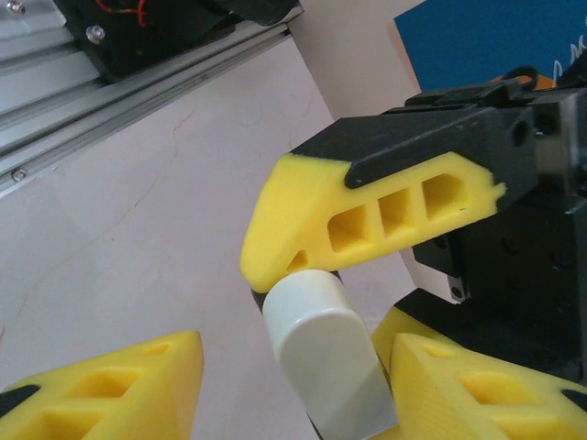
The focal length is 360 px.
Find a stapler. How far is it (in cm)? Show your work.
Location: (321, 362)
Edges: (287, 377), (369, 336)
Size in the image = sqrt((369 - 287)^2 + (377 - 336)^2) = 92 px
True size ≈ 2.1 cm
Distance from the camera = focal length * true size / size in the image = 360 * 2.1 / 92 = 8.2 cm
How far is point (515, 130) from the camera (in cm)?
8.9
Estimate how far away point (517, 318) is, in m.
0.12
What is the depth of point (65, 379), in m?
0.07
